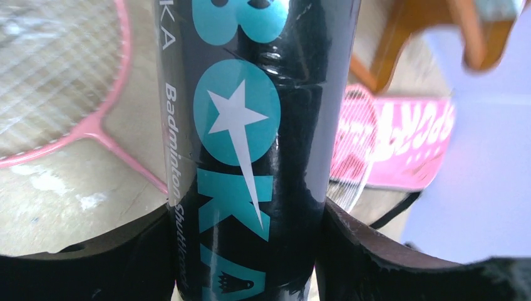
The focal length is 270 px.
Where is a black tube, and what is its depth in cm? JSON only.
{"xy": [255, 53], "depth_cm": 6.6}
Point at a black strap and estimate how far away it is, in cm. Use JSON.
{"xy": [401, 207], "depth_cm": 68.7}
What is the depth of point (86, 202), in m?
0.23
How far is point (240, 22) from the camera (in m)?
0.06
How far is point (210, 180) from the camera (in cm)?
7.9
